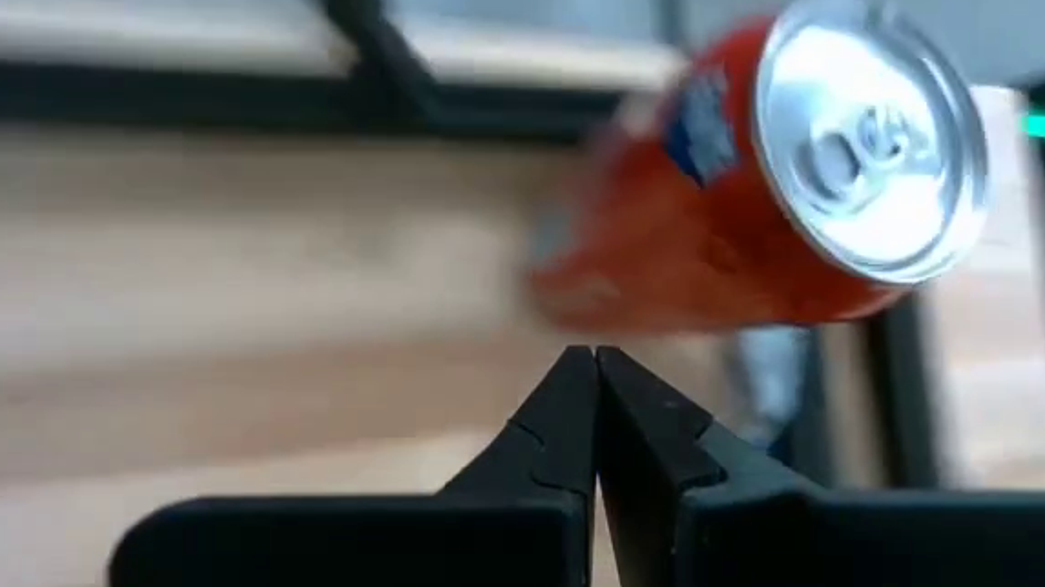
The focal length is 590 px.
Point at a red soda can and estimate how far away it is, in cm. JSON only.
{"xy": [761, 208], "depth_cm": 10.4}
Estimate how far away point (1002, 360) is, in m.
0.256
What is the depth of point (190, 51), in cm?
17.9
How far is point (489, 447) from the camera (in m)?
0.068
